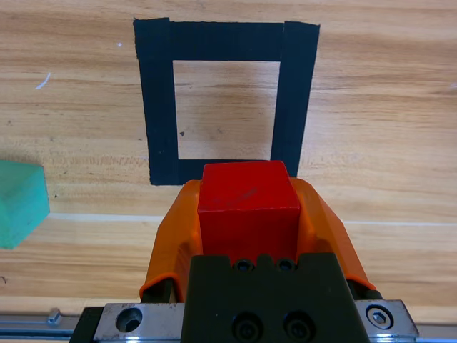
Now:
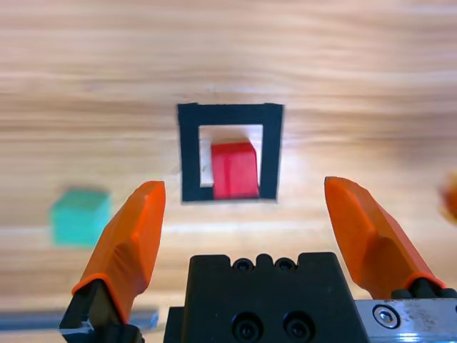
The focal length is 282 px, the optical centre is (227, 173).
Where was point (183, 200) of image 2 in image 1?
[152, 177]
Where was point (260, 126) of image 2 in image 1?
[277, 63]
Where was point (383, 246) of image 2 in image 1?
on the gripper
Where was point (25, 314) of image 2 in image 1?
out of view
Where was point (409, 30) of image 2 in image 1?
out of view
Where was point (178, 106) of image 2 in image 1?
[136, 22]
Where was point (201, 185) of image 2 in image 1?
[180, 156]
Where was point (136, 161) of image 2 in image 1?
[77, 118]
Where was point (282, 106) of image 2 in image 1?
[315, 27]
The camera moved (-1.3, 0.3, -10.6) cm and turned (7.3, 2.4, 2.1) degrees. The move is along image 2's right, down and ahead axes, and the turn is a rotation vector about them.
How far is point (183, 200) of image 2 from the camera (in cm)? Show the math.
Match in image 1: (152, 177)
Lens distortion: small
Corrected for the turn = (152, 177) rotated by (-7.3, -2.4, -2.1) degrees = (139, 217)
Disparity in x = 139 − 183 = -44 px
Pixels from centre = 139 − 227 = -88 px
Depth = (focal length × move right − pixels from centre × move ahead) ÷ disparity = (282 × (-1.3) − (-88) × (-10.6)) ÷ (-44) = (-366.6 − 932.8) ÷ (-44) = -1299.4 ÷ (-44) = 29.5 cm
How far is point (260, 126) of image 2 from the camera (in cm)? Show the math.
Match in image 1: (277, 63)
Lens distortion: small
Corrected for the turn = (277, 63) rotated by (-7.3, -2.4, -2.1) degrees = (260, 102)
Disparity in y = 102 − 126 = -24 px
Pixels from centre = 102 − 173 = -71 px
Depth = (focal length × move down − pixels from centre × move ahead) ÷ disparity = (282 × 0.3 − (-71) × (-10.6)) ÷ (-24) = (84.6 − 752.6) ÷ (-24) = -668 ÷ (-24) = 27.8 cm
